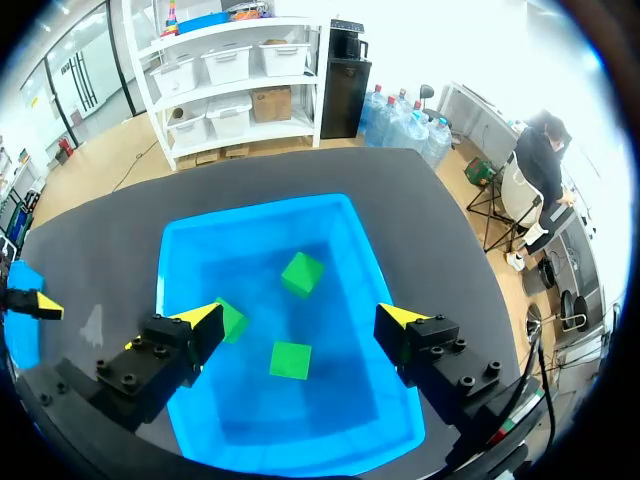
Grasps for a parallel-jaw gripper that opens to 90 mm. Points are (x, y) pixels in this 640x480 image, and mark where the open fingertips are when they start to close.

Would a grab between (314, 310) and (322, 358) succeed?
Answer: No

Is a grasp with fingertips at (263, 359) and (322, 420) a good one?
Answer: No

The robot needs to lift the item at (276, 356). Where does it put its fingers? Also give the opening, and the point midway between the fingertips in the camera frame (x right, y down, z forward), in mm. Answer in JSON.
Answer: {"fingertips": [[263, 356], [320, 361]], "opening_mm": 52, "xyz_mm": [-14, 113, 165]}

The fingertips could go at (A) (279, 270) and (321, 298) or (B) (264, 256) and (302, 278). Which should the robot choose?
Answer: A

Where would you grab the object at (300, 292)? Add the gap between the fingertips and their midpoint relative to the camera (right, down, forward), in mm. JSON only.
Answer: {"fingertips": [[280, 272], [321, 294]], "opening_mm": 46, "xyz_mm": [-6, 48, 203]}

